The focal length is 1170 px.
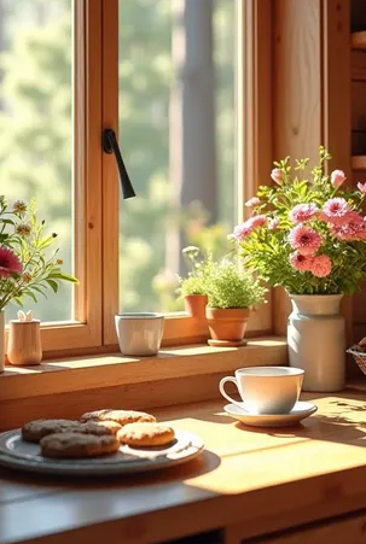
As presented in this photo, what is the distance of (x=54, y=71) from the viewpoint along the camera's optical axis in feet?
8.46

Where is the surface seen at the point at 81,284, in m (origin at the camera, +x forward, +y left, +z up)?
(2.55, 0.22, -0.03)

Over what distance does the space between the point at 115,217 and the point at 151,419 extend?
618 millimetres

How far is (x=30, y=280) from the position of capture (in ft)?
7.51

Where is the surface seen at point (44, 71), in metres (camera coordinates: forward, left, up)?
(2.72, 0.32, 0.47)

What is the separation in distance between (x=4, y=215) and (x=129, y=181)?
0.92 feet

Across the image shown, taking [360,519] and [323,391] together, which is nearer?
[360,519]

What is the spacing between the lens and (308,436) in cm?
216

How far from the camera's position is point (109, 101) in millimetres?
2551

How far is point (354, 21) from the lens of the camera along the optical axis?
2.83m

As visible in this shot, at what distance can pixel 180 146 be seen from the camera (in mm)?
2850

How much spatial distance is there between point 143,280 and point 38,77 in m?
0.54

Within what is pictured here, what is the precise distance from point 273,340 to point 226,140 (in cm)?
52

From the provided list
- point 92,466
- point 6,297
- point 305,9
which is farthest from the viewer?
point 305,9

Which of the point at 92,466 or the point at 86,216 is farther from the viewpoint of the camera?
the point at 86,216

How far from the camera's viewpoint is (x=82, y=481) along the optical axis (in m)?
1.83

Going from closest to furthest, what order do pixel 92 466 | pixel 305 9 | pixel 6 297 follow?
pixel 92 466 → pixel 6 297 → pixel 305 9

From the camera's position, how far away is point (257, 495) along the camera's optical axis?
1789 mm

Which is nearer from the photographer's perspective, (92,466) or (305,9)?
(92,466)

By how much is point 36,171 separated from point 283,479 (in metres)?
1.11

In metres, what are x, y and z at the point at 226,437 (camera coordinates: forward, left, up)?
(2.16, -0.08, -0.30)

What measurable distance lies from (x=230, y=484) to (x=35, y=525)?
0.35m

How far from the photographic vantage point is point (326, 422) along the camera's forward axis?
2.28 metres
